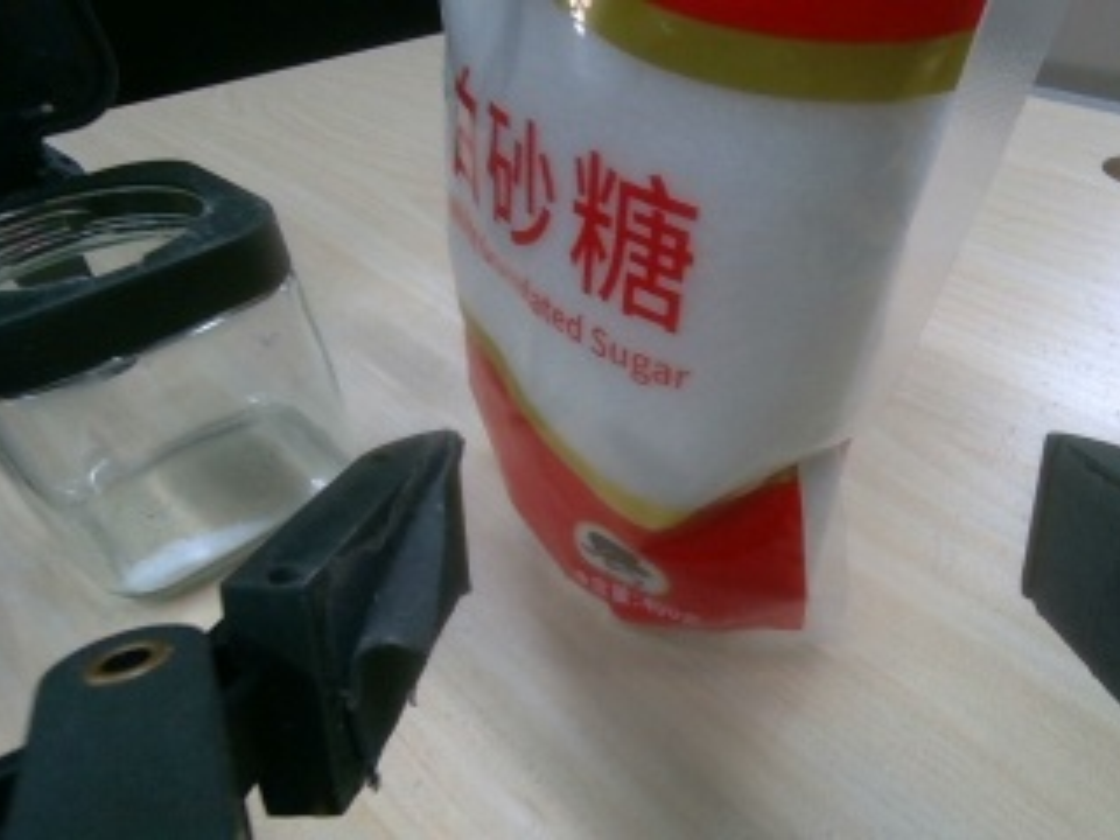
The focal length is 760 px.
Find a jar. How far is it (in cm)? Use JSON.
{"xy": [131, 362], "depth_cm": 15.9}
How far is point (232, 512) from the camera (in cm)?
19.7
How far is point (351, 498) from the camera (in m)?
0.079
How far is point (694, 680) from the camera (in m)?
0.174
